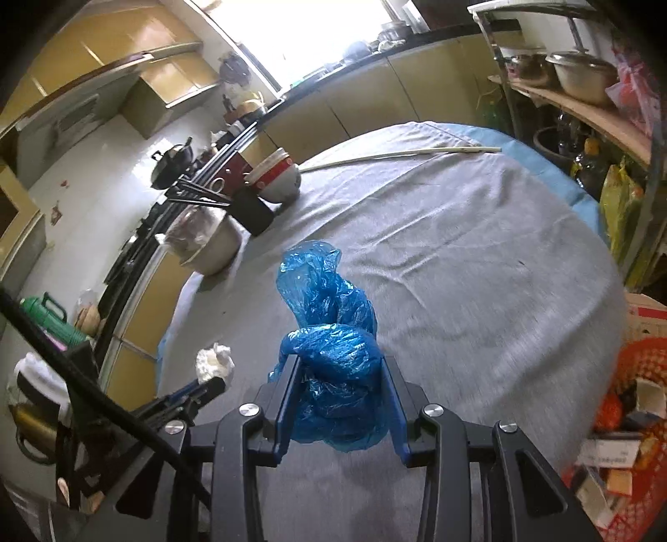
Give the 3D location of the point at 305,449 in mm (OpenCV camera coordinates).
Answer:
(-32, 153, 219)

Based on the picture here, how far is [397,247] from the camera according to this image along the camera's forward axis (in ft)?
0.99

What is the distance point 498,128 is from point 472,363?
1.49 metres

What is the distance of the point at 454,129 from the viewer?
39.2 cm

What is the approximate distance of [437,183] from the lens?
328 mm

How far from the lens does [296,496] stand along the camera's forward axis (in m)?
0.19

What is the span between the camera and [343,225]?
1.274 feet

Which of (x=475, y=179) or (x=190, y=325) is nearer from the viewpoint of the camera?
(x=475, y=179)

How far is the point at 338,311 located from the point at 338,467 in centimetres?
14.9

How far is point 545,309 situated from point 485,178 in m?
0.21

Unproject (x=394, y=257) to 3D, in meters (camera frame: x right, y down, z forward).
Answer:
(0.067, -0.044, 0.297)

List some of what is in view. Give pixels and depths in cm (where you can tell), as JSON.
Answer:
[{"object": "blue plastic bag", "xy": [334, 367], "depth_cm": 11.8}, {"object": "orange basket", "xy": [642, 367]}]

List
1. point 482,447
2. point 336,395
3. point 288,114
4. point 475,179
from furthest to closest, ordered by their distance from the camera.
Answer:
point 288,114, point 475,179, point 336,395, point 482,447

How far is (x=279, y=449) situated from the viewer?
0.07m

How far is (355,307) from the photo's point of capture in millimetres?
156

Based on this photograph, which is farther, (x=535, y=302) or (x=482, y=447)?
(x=535, y=302)

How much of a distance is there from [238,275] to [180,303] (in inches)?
10.34

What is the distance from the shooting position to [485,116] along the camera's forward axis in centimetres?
100.1
